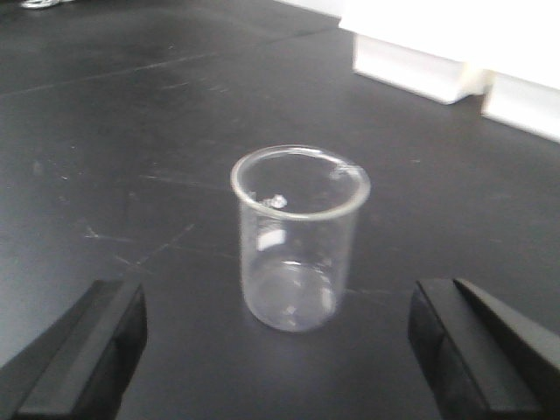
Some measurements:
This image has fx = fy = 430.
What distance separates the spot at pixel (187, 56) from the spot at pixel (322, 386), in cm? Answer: 45.7cm
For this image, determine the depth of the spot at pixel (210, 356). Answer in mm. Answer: 196mm
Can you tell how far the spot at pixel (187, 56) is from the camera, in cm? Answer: 54.3cm
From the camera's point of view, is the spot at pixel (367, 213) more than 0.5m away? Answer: no
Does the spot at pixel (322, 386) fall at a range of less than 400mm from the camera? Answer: yes
